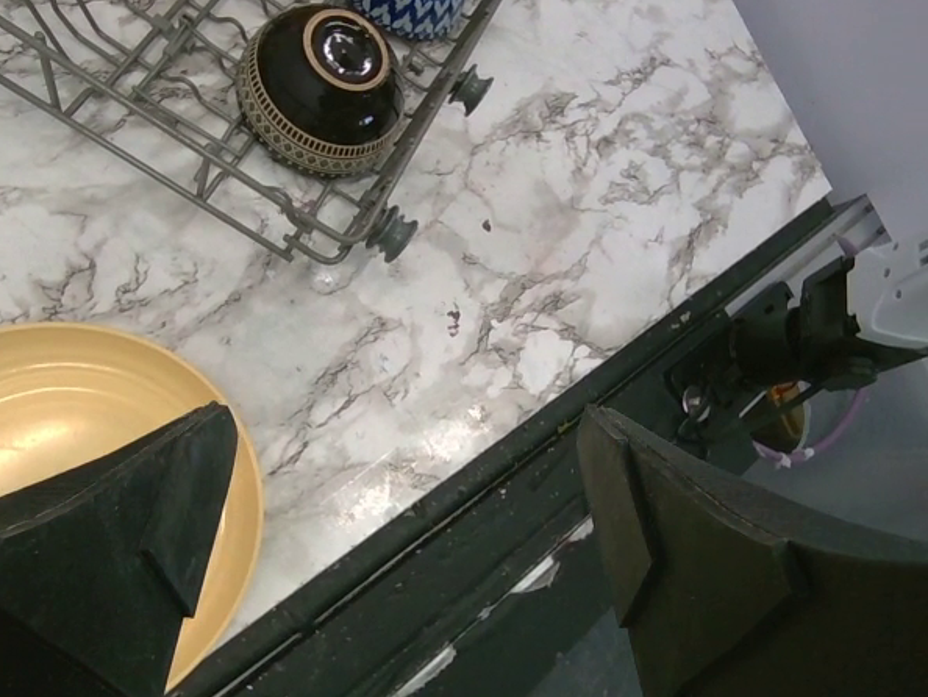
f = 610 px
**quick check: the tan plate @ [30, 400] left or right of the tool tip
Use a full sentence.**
With respect to the fingers, the tan plate @ [30, 400] is located on the left.

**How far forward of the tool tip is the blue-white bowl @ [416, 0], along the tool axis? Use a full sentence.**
In the gripper's forward direction, the gap from the tips to the blue-white bowl @ [416, 0] measures 38.6 cm.

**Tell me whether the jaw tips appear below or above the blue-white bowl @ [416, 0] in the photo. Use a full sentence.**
The jaw tips appear below the blue-white bowl @ [416, 0] in the photo.

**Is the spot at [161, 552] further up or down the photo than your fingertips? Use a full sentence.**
The spot at [161, 552] is further down in the photo.

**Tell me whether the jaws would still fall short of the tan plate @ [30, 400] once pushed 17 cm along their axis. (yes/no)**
no

